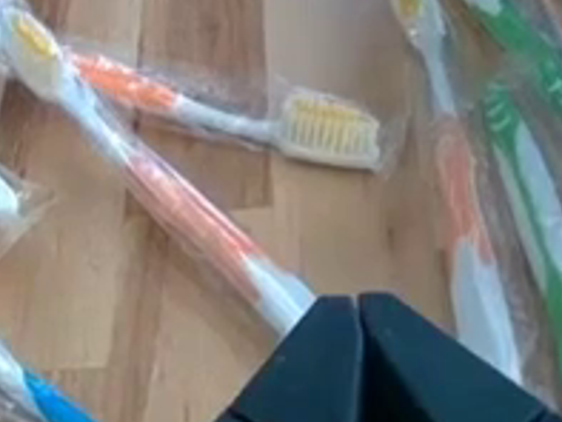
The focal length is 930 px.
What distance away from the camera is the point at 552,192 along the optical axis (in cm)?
25.6

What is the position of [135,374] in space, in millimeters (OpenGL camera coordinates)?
(-36, -40, -232)

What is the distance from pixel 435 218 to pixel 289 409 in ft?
0.62

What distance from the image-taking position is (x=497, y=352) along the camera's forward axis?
8.83 inches

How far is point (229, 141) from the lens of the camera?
283 mm

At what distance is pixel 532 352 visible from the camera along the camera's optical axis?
0.23m

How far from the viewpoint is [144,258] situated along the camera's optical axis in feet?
0.84

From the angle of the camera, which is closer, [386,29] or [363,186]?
[363,186]

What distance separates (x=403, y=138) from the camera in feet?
0.92

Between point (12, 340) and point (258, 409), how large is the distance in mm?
179

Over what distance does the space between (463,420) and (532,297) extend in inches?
6.72

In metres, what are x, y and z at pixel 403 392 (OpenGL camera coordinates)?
(0.011, -0.015, -0.080)

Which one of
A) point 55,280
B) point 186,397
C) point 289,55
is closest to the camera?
point 186,397

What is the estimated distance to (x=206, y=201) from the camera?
0.26 metres

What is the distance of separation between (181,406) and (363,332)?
141 mm

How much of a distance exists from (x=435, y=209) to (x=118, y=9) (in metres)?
0.14

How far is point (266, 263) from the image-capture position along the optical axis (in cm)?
24.8

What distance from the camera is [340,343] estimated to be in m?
0.09

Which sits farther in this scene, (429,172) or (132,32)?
(132,32)

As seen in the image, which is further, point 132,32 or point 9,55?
point 132,32

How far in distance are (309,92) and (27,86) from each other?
9.5 centimetres

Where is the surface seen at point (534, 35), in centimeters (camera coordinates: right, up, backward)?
(8.3, 5.7, -29.8)

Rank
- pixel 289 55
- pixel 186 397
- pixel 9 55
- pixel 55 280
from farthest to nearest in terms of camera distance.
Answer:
pixel 289 55, pixel 9 55, pixel 55 280, pixel 186 397
